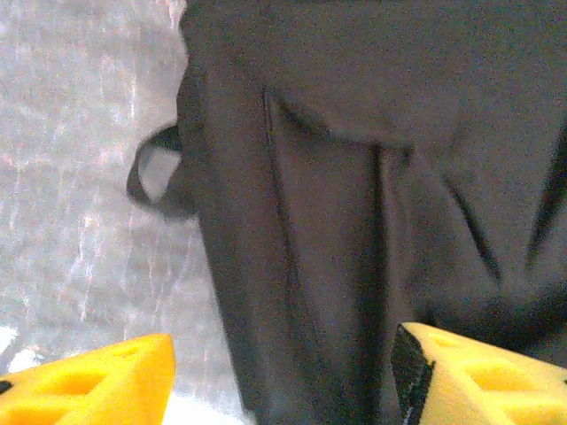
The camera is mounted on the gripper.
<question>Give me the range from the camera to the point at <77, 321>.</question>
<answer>0.218m</answer>
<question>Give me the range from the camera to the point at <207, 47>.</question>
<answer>0.221m</answer>
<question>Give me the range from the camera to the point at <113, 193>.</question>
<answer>0.221m</answer>
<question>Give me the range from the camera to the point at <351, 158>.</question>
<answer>0.227m</answer>
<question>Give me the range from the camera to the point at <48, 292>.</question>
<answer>0.213m</answer>
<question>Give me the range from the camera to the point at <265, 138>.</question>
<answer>0.214m</answer>
